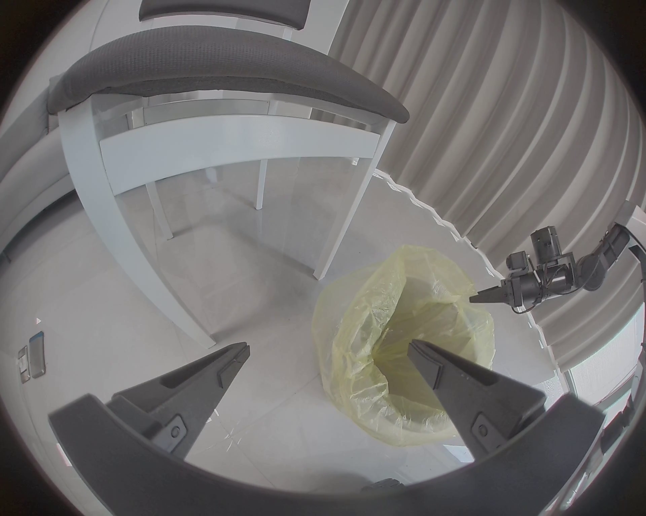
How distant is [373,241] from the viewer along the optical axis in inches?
28.17

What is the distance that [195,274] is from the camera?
0.406 metres

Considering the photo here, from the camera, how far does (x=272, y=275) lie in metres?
0.479

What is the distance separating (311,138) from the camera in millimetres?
154

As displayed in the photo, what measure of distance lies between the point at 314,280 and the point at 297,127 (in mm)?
415

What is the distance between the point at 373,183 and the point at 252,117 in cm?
124.0

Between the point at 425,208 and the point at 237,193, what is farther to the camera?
the point at 425,208

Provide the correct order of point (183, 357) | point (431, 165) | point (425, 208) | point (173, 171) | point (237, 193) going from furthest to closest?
1. point (425, 208)
2. point (431, 165)
3. point (237, 193)
4. point (183, 357)
5. point (173, 171)

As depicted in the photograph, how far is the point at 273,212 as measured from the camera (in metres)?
0.656

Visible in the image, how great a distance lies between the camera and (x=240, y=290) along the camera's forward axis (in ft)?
1.387

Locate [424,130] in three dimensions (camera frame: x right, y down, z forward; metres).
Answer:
(0.709, -0.898, 0.933)

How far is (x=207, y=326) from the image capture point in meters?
0.341

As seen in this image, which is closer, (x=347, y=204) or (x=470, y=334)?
(x=470, y=334)

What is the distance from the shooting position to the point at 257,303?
16.36 inches

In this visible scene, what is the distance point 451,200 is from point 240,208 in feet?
4.295

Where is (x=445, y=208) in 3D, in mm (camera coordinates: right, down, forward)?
(886, -368, 1078)

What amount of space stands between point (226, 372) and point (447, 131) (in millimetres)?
1515

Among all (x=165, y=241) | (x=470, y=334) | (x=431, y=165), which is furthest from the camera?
(x=431, y=165)

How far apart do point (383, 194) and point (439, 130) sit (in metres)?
0.645

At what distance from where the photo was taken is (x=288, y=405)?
286mm

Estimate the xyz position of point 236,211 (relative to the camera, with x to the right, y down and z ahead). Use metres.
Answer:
(-0.326, -0.181, 0.605)

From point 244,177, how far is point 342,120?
1241mm

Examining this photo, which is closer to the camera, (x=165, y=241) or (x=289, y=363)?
(x=289, y=363)
